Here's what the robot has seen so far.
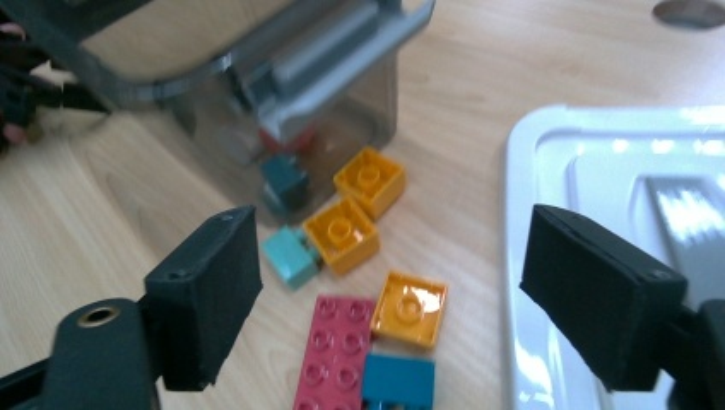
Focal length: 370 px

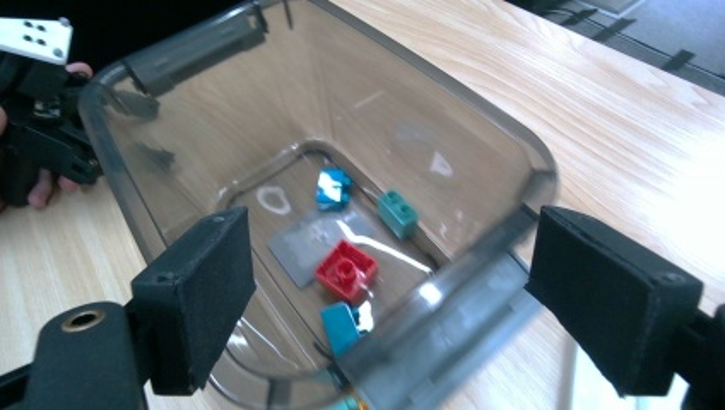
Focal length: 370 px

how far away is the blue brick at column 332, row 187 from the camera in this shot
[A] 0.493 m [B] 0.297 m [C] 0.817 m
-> B
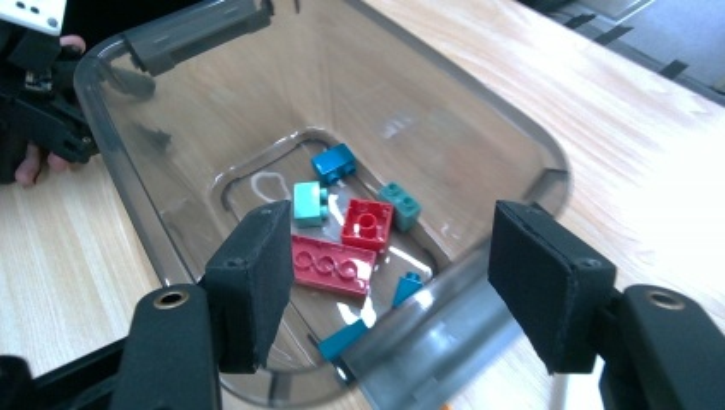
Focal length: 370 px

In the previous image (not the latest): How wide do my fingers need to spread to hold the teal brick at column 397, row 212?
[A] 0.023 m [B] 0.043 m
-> A
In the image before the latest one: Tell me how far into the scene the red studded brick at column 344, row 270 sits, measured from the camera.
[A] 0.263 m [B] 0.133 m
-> A
